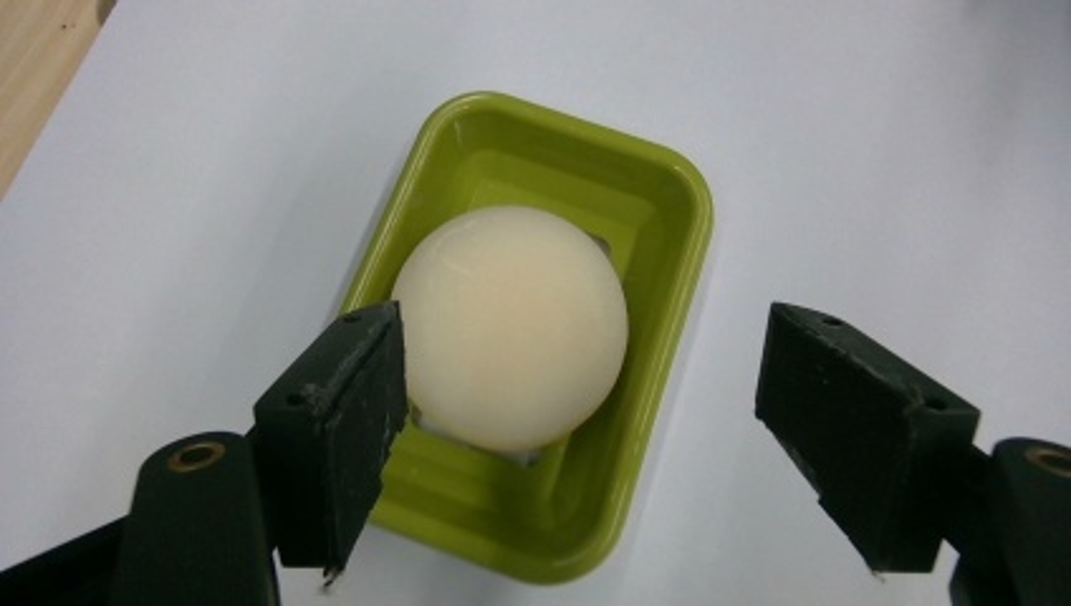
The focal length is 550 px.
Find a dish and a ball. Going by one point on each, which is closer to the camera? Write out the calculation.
Dish: at (658, 215), depth ≈ 17.9 cm
Ball: at (511, 329), depth ≈ 14.1 cm
Compare the depths: 14.1 < 17.9
Closer to the camera: ball
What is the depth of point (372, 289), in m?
0.155
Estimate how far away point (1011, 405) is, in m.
0.185
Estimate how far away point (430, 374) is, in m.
0.142
